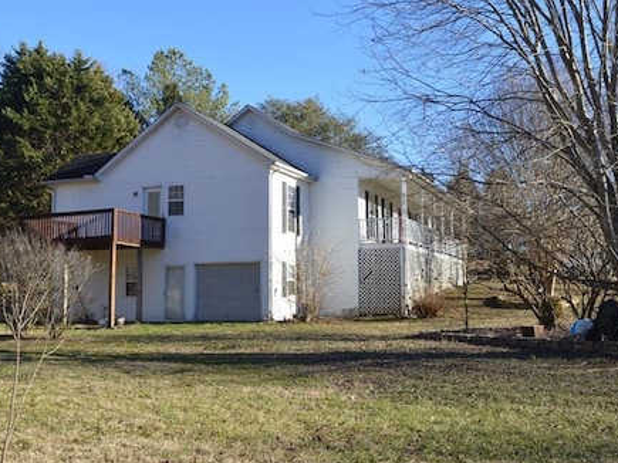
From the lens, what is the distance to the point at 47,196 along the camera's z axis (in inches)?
1279

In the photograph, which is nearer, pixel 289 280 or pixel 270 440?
pixel 270 440

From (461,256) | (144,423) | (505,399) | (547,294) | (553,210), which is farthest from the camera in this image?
(461,256)

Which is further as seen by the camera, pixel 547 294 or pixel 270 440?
pixel 547 294

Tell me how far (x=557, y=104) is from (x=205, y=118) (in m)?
13.4

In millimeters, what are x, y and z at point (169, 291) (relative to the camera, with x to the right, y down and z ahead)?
(-4704, 2042, 22915)

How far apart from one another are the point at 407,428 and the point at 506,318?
49.2 ft

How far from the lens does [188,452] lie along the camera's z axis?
5.63 m

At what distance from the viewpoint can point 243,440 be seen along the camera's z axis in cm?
601

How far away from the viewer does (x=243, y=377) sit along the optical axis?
982cm

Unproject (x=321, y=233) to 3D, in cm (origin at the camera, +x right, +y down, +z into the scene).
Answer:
(45, 8, 2416)

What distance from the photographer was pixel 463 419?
6.94m

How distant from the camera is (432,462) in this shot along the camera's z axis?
5.38m

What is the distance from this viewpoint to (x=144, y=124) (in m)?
42.4

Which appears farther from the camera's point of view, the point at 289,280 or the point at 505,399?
the point at 289,280

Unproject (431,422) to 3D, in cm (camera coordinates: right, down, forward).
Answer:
(122, 191, 681)

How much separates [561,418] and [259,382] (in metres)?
4.00

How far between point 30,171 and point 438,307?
20514 millimetres

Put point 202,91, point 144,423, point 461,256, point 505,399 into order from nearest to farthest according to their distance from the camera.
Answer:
1. point 144,423
2. point 505,399
3. point 461,256
4. point 202,91

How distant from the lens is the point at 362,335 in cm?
1626

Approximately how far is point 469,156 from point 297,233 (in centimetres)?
1184

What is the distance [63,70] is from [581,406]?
107ft

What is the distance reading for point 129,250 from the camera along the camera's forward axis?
76.8ft
